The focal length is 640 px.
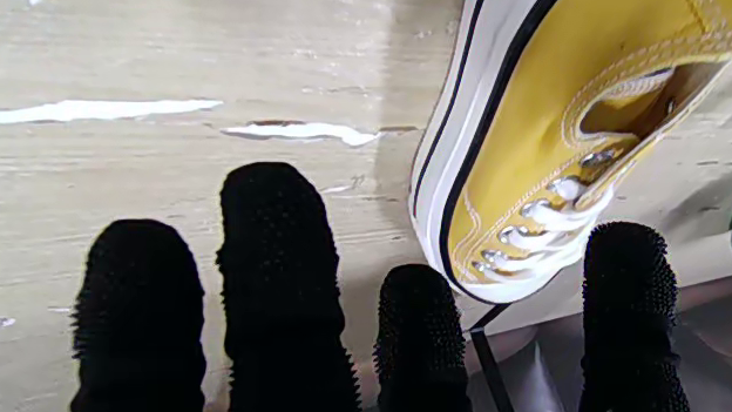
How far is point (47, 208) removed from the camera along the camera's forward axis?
22.3 centimetres

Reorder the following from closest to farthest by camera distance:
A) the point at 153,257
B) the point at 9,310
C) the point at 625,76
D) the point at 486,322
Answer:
the point at 153,257 → the point at 625,76 → the point at 9,310 → the point at 486,322

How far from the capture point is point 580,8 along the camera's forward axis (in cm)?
14.5

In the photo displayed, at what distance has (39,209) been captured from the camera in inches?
8.69

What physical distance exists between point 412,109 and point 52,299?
0.17 meters

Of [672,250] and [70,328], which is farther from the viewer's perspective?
[672,250]

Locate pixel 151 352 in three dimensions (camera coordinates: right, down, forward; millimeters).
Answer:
(-29, 20, 89)

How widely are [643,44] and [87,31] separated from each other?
13.0 centimetres

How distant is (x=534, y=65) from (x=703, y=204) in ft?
1.25

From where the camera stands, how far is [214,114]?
206mm

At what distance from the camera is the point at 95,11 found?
0.522 ft

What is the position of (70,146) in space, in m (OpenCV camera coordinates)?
(-0.086, -0.017, 0.199)

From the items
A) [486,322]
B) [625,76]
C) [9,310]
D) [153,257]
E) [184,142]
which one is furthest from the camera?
[486,322]

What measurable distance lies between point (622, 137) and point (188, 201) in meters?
0.15

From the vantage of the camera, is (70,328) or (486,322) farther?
(486,322)

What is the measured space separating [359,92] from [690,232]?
42.1 cm

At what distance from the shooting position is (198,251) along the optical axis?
28.5 cm

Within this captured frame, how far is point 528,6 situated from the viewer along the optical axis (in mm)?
155

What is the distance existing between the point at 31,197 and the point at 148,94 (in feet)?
0.19

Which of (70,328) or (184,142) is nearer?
(184,142)

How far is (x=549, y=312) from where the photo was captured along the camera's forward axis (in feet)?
1.94

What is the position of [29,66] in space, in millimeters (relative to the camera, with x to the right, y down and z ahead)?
(-82, -34, 168)

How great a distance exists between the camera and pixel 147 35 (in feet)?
0.56
